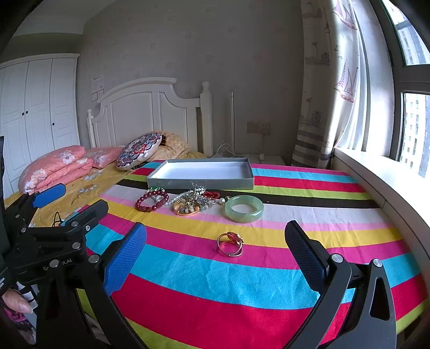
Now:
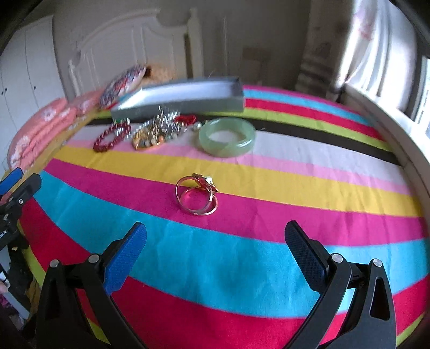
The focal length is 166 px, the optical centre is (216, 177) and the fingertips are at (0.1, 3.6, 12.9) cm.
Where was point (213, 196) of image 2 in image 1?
[241, 245]
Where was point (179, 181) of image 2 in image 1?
[219, 236]
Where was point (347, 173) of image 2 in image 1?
[328, 225]
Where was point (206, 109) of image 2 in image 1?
[224, 186]
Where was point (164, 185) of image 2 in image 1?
[205, 239]
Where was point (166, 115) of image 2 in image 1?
[198, 190]
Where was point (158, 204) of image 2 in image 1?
[203, 250]
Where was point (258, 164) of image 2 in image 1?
[266, 226]
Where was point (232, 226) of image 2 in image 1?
[253, 261]
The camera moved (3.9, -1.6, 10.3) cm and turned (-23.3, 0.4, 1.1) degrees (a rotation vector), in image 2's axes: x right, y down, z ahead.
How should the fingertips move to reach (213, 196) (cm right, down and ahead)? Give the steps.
In image 1: (241, 245)
Lens distortion: too large to triangulate
Estimated depth ~ 15.9 cm
Right of the camera = (x - centre x) * depth / focal length = (213 - 216) * 15.9 / 166 = -0.3 cm
Down from the camera = (y - centre y) * depth / focal length = (196 - 177) * 15.9 / 166 = 1.8 cm
From the fingertips = (right, down, depth) - fingertips = (-0.3, 1.8, 15.9) - (0.1, 3.6, 12.9) = (-0.4, -1.8, 3.0) cm
Would the fingertips close on that exact spot? no
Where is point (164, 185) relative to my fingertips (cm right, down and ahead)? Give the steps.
In image 1: (205, 239)
Lens distortion: small
With the camera's turn undone = (205, 239) rotated by (23.3, -0.4, -1.1) degrees = (205, 169)
Shift in x = 205 - 164 = 41 px
Pixels from centre = 205 - 216 = -11 px
Depth = (focal length * move right - pixels from centre * move ahead) / shift = (166 * 3.9 - (-11) * 10.3) / 41 = (647.4 - (-113.3)) / 41 = 760.7 / 41 = 18.6 cm
Right of the camera = (x - centre x) * depth / focal length = (164 - 216) * 18.6 / 166 = -5.8 cm
Down from the camera = (y - centre y) * depth / focal length = (185 - 177) * 18.6 / 166 = 0.9 cm
From the fingertips = (right, down, depth) - fingertips = (-5.8, 0.9, 18.6) - (0.1, 3.6, 12.9) = (-5.9, -2.7, 5.7) cm
Would the fingertips close on that exact spot? no
